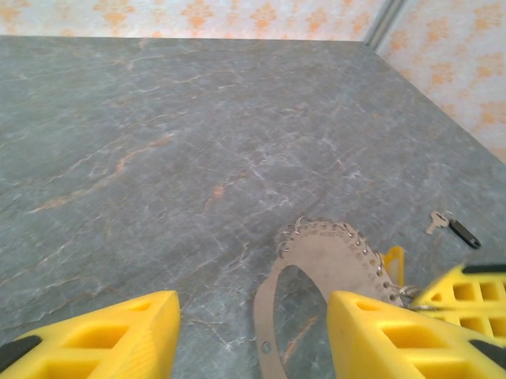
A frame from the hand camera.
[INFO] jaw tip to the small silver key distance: 428 millimetres
